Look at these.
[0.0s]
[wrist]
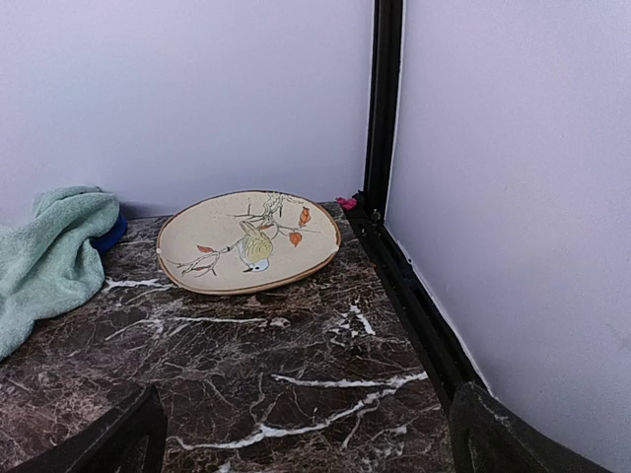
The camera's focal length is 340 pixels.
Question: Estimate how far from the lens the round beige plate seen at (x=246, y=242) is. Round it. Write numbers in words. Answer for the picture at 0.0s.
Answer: Thirty-seven centimetres

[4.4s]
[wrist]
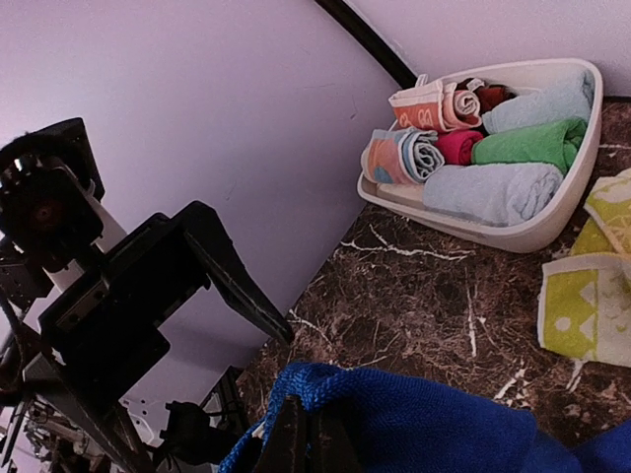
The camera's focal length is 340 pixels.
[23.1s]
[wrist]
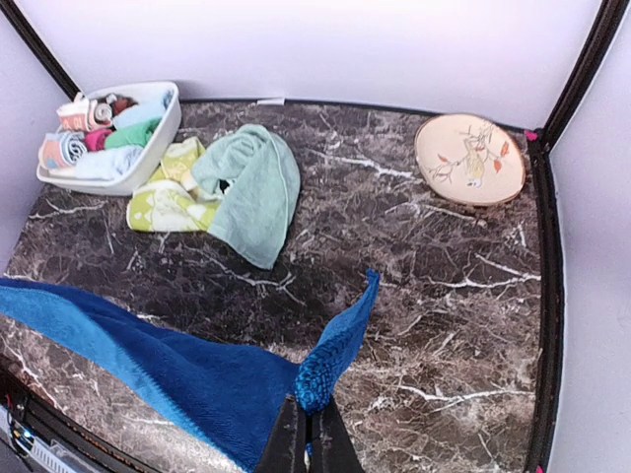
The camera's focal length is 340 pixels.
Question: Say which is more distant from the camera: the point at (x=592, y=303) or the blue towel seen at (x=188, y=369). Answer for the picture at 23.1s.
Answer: The point at (x=592, y=303)

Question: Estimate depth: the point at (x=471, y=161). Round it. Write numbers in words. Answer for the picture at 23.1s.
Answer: Fifty-two centimetres

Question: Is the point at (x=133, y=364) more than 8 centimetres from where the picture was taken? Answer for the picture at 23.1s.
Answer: Yes

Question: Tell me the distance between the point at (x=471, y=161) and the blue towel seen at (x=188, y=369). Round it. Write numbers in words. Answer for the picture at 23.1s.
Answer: Fifty-four centimetres

